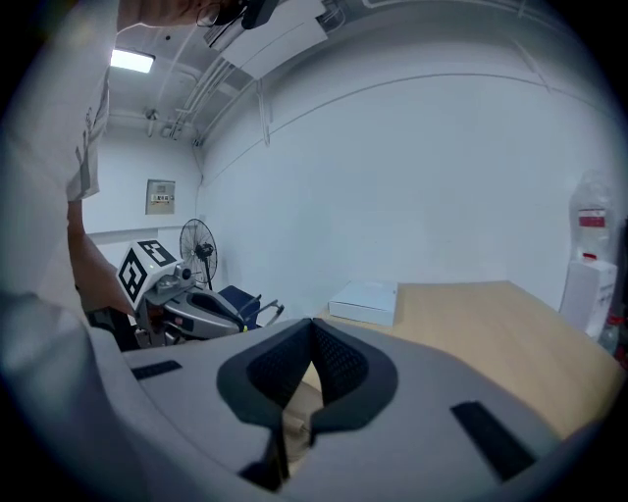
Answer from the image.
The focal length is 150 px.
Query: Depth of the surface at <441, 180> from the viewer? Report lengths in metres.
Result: 0.63 meters
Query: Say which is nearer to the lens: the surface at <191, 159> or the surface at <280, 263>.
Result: The surface at <280, 263>
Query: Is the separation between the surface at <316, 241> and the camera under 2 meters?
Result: Yes
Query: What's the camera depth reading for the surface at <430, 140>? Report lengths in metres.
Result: 0.62 meters
